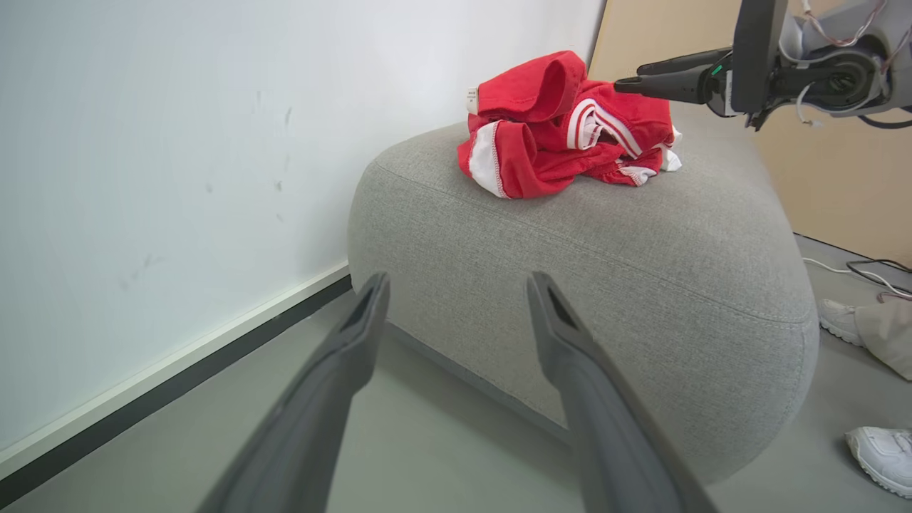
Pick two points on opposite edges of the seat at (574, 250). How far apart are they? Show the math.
Actual size: about 50.6 cm
Opposite edges: (365, 171), (819, 343)
Apparent size = sqrt((819 - 365)^2 + (343 - 171)^2) = 485 px
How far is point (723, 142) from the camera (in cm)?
59.2
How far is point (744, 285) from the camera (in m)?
0.303
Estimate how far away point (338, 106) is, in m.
0.519
